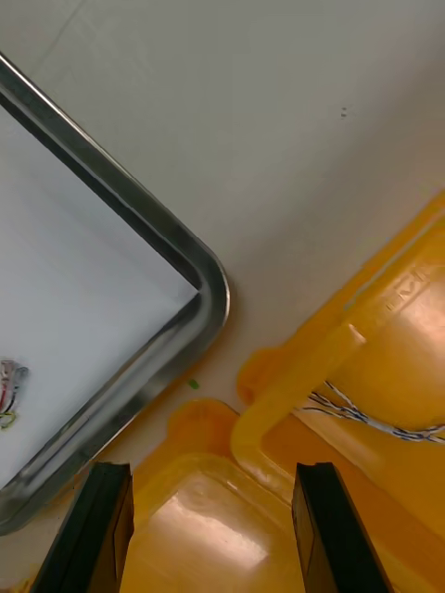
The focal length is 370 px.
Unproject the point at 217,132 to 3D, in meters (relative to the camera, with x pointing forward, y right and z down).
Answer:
(0.207, 0.002, -0.093)

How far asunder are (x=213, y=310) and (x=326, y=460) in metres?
0.133

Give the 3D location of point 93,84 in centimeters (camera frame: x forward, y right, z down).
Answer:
(19.9, -6.7, -11.6)

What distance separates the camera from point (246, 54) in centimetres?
19.6

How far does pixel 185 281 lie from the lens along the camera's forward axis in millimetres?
222

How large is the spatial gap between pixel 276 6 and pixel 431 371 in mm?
241

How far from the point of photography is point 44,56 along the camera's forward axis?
195 mm

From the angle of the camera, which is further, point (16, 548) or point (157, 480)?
point (16, 548)

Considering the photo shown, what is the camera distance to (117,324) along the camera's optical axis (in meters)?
0.234

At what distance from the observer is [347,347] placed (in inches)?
6.71

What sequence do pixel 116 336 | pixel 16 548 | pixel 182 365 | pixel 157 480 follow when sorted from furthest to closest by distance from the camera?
pixel 16 548 > pixel 116 336 > pixel 182 365 > pixel 157 480

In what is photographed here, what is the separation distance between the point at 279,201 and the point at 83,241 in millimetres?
119

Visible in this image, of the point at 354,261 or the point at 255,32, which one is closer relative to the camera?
the point at 255,32

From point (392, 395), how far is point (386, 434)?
0.104 feet

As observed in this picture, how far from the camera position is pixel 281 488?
19.2 cm

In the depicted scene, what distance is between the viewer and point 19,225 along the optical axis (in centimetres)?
21.7

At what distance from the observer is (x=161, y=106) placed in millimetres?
203

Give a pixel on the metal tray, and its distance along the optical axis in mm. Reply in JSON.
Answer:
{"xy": [198, 306], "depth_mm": 219}
